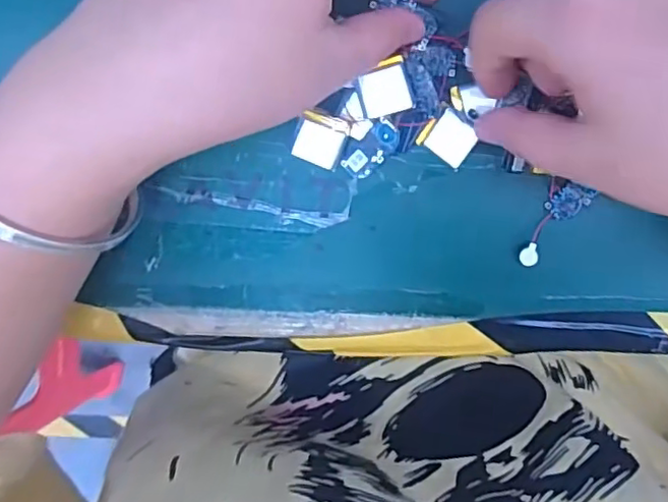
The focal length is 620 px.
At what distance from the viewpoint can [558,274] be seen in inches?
10.11

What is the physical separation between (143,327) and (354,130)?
121 millimetres

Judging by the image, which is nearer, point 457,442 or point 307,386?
point 457,442

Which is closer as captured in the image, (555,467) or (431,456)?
(555,467)

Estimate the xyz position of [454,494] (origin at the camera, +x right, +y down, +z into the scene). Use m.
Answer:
(0.053, 0.098, 0.271)

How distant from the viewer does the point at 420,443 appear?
30.1 cm

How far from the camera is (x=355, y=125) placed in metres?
0.250

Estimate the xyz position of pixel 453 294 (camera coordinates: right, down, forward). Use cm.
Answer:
(5.3, 1.8, 26.8)

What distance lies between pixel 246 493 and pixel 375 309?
0.081m

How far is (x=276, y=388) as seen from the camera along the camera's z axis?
1.158 feet

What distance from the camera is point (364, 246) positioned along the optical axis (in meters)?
0.268

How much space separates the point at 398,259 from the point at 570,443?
10.8 cm

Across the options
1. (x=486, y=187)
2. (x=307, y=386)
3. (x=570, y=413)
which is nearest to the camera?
(x=486, y=187)

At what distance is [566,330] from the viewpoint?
26.6 cm

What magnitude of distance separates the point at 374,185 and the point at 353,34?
79 millimetres

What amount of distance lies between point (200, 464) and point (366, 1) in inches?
7.78

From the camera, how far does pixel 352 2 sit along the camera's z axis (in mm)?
234

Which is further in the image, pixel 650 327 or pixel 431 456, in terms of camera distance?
pixel 431 456

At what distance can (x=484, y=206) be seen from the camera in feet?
0.846

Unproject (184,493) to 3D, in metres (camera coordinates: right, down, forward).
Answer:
(-0.052, 0.087, 0.267)

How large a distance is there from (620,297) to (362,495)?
130 mm

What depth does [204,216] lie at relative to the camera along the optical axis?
27.4 cm

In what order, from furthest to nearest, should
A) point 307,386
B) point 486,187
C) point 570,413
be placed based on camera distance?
point 307,386 > point 570,413 > point 486,187
